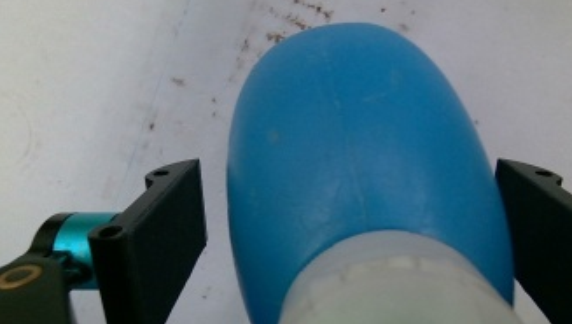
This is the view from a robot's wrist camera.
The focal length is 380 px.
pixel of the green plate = not in frame
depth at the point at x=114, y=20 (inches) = 9.0
